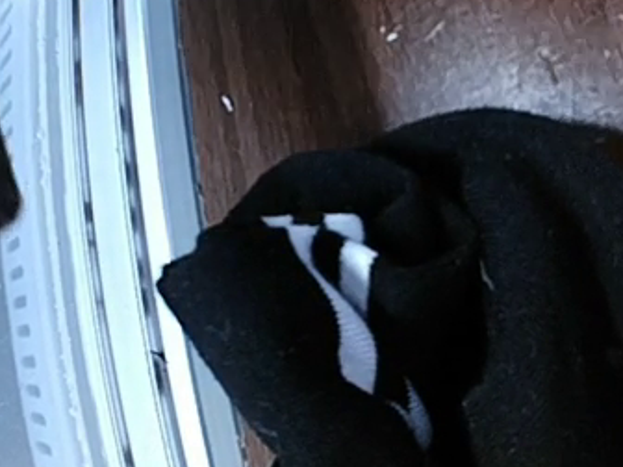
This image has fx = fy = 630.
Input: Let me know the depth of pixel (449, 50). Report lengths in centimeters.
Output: Pixel (449, 50) is at a depth of 9.0 centimeters.
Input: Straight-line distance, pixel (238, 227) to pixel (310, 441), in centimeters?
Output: Measured in 3D, the distance from pixel (238, 227) to pixel (310, 441) is 2.8 centimeters.
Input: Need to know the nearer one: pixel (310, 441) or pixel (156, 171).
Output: Pixel (310, 441) and pixel (156, 171) differ in depth, and the closer of them is pixel (310, 441).
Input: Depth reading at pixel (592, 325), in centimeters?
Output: From the lens, pixel (592, 325) is about 6.5 centimeters away.
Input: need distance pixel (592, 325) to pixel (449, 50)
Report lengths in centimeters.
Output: Pixel (592, 325) and pixel (449, 50) sit about 4.6 centimeters from each other.
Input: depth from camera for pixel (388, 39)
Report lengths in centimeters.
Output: Pixel (388, 39) lies at roughly 9.8 centimeters from the camera.
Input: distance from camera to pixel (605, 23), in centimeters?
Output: Judging by eye, pixel (605, 23) is 7.2 centimeters from the camera.
